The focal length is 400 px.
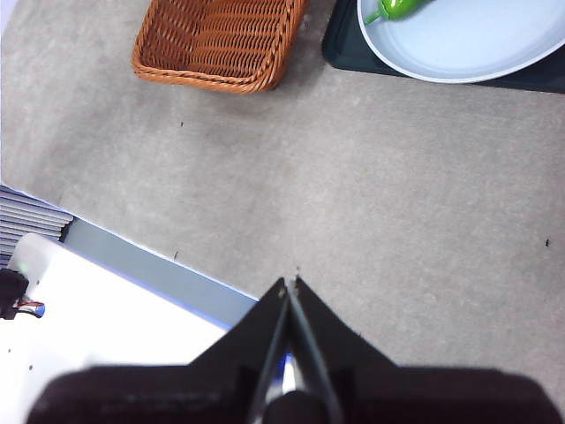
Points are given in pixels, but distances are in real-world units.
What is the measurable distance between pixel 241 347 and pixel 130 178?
1.479 ft

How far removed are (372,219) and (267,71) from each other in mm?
164

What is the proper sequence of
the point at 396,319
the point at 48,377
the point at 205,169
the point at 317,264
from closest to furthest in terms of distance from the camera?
the point at 396,319 < the point at 317,264 < the point at 205,169 < the point at 48,377

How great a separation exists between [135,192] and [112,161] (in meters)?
0.064

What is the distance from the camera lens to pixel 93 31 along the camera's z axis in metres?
0.591

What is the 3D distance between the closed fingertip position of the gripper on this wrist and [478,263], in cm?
23.7

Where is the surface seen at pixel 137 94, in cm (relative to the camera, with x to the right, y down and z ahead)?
(-19.8, -15.2, 51.9)

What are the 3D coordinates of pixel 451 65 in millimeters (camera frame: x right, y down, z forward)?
(140, -125, 345)

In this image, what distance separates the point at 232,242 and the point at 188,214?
6.9 cm

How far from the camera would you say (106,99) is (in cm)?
54.3

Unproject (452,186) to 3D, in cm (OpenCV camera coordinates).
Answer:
(13.5, -2.0, 33.0)

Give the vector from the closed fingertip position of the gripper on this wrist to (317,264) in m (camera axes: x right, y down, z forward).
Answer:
(0.025, 0.020, 0.241)

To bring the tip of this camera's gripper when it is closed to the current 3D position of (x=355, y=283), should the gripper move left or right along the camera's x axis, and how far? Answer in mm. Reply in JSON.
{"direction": "right", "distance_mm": 56}

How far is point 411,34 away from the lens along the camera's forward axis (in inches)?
14.41

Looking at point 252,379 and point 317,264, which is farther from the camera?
point 317,264

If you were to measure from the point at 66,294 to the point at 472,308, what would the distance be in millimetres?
464

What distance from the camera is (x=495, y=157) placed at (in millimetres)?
322

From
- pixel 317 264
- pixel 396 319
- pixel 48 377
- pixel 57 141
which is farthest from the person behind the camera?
pixel 57 141

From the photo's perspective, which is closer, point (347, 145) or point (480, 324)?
point (480, 324)

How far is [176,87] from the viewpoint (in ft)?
1.610

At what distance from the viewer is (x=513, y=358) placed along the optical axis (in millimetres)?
288

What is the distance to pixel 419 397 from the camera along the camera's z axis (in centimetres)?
5.3

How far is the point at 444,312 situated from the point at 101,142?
0.459m

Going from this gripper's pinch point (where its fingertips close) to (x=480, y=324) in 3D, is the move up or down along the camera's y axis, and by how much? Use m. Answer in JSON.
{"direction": "down", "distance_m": 0.056}

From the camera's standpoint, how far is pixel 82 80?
57.5 centimetres

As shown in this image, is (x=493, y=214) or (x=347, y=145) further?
(x=347, y=145)

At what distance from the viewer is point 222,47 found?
45.9 cm
